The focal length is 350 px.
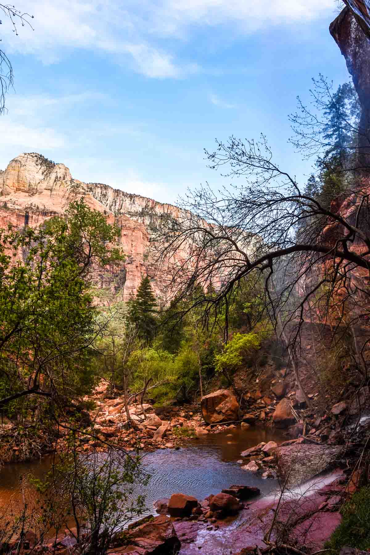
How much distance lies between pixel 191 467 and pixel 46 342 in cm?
986

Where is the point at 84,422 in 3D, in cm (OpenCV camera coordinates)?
(-420, 602, 1477)

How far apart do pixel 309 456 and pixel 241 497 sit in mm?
2166

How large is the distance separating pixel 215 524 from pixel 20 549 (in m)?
4.89

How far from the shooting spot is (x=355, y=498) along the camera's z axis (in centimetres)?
566

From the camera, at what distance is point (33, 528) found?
25.0ft

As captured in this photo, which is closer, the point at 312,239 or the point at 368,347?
the point at 312,239

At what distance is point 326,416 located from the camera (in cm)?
1348

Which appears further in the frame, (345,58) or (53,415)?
(345,58)

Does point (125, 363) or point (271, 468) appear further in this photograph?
point (125, 363)

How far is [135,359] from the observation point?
24484mm

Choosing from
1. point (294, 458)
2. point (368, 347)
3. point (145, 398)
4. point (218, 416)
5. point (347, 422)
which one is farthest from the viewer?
point (145, 398)

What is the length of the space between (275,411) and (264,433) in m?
1.51

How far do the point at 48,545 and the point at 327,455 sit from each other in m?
6.61

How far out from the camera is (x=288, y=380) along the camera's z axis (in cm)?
2064

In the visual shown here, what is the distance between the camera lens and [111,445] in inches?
167

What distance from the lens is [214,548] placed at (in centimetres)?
690

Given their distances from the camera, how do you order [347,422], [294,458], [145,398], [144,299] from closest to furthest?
[294,458], [347,422], [145,398], [144,299]

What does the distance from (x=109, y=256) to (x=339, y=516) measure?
48.4 feet

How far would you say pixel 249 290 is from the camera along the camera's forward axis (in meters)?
5.24

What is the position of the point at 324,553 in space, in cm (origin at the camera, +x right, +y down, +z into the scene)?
(196, 387, 498)

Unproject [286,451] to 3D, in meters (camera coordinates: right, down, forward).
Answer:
(2.92, 5.02, 10.23)

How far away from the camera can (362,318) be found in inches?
272
